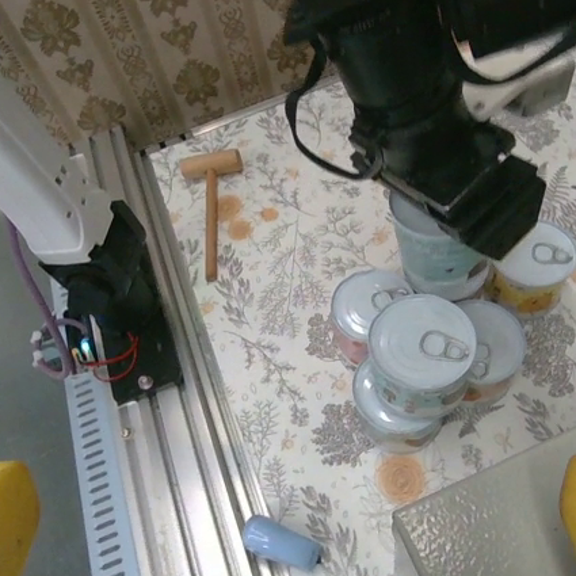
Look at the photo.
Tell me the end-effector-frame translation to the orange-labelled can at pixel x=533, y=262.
right 8.4 in; down 4.3 in; forward 14.0 in
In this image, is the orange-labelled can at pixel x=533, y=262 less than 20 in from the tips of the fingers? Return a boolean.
true
